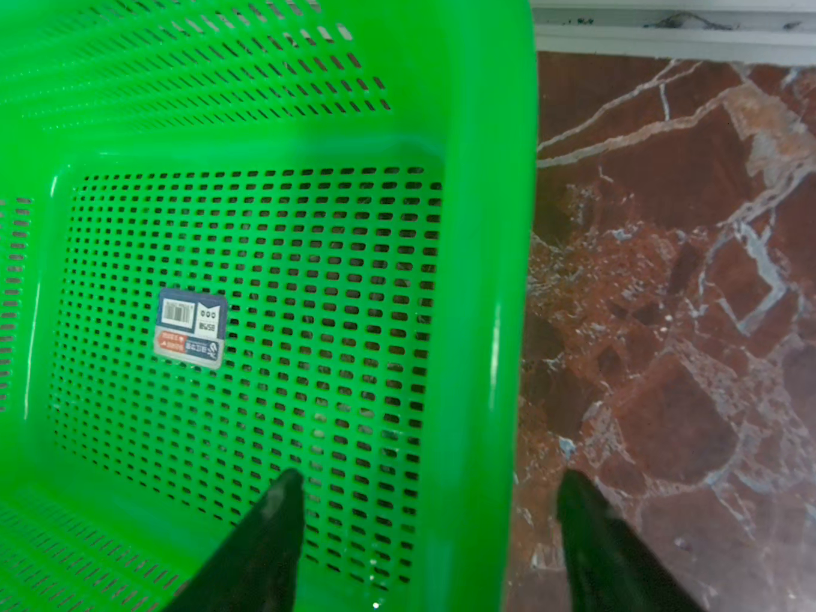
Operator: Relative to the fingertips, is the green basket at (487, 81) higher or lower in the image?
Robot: higher
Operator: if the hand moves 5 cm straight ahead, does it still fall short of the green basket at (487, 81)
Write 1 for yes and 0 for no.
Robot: 0
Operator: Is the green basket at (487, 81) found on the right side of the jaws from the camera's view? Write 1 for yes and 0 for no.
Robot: 1
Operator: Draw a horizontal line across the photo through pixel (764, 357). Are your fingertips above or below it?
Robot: below
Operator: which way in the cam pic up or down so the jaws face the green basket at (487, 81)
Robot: up
